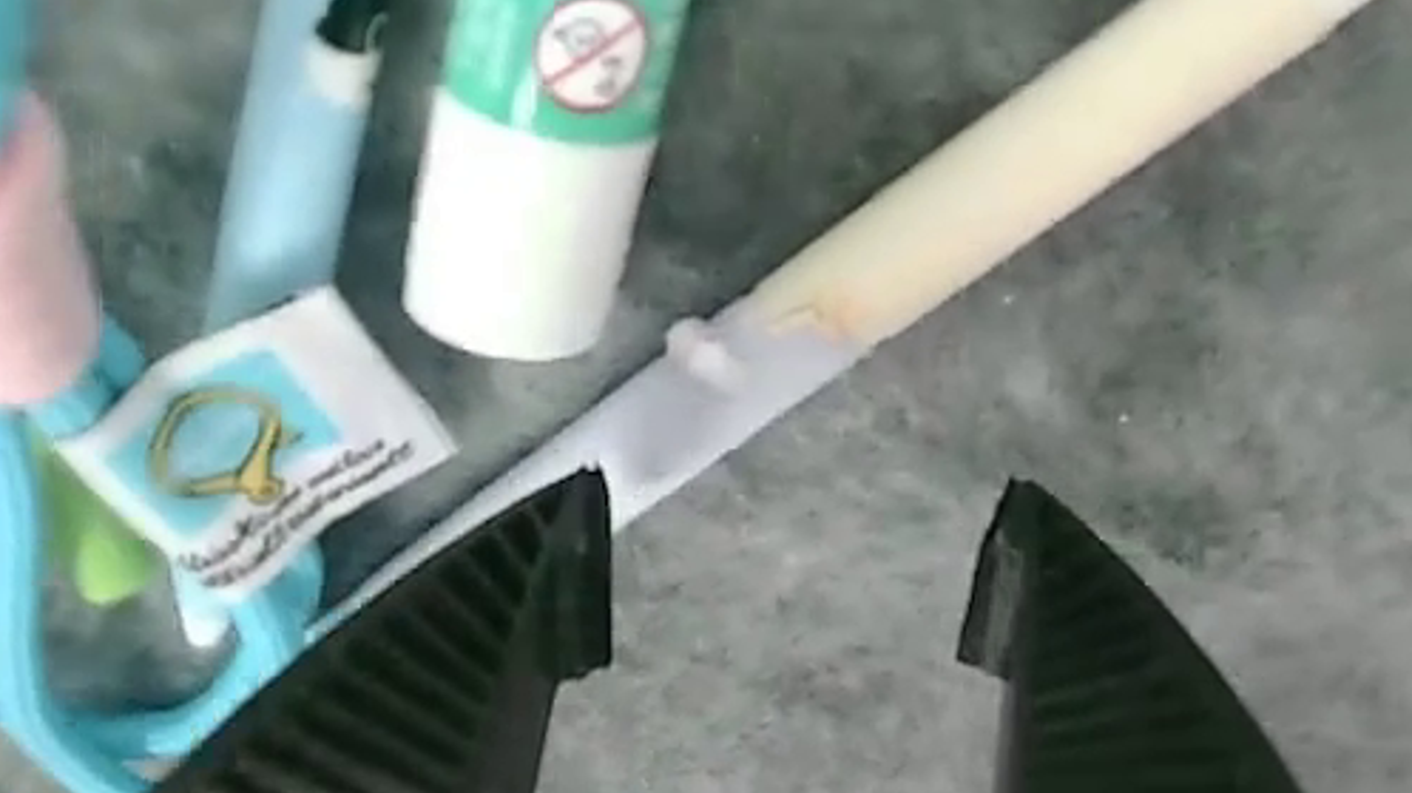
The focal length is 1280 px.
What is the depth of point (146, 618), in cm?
15.4
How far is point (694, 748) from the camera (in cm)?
15.9
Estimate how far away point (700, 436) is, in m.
0.138
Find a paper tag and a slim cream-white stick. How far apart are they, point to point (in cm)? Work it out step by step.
Paper tag: pixel (271, 427), depth: about 12.3 cm
Slim cream-white stick: pixel (1254, 1), depth: about 11.1 cm
Gap in the image plane: about 9.7 cm
Depth gap = 12.3 - 11.1 = 1.2 cm
Straight-line distance = sqrt(gap in the image plane^2 + depth gap^2) = sqrt(9.7^2 + 1.2^2) = 9.8 cm
